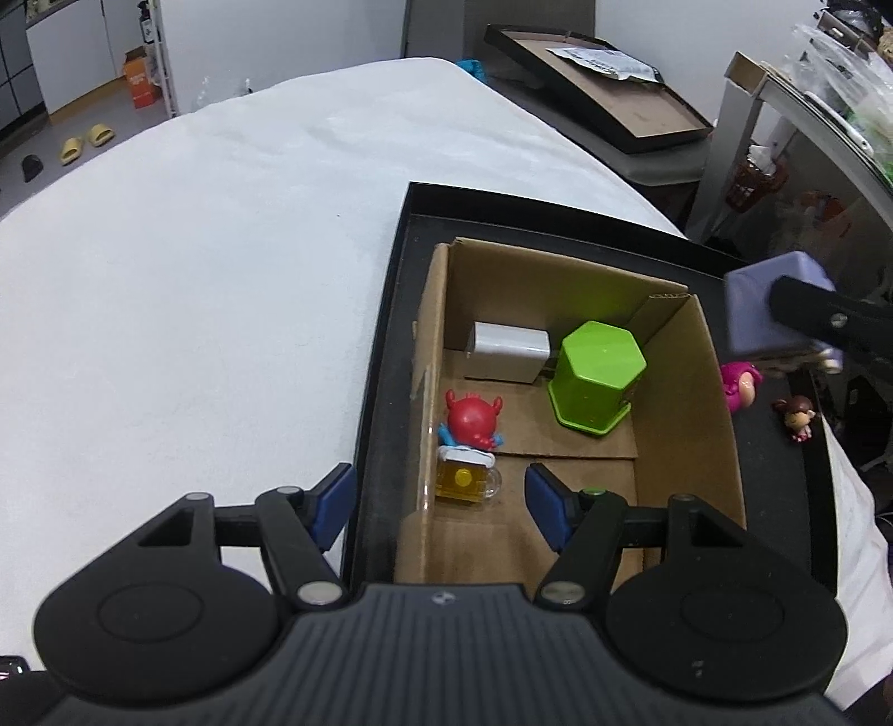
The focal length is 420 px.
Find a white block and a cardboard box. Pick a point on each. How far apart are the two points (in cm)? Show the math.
White block: pixel (511, 353), depth ≈ 24.2 cm
Cardboard box: pixel (720, 414), depth ≈ 18.1 cm
Offset in the image plane ≈ 11.0 cm
Depth offset = 24.2 − 18.1 = 6.1 cm
Distance = √(offset in the image plane² + depth offset²) = √(11.0² + 6.1²) = 12.6 cm
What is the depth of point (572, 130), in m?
0.538
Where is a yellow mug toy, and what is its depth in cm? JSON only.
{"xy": [465, 477], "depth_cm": 21.5}
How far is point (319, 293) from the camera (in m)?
0.299
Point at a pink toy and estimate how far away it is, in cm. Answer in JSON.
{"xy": [740, 382], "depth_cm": 27.5}
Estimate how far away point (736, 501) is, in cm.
15.8
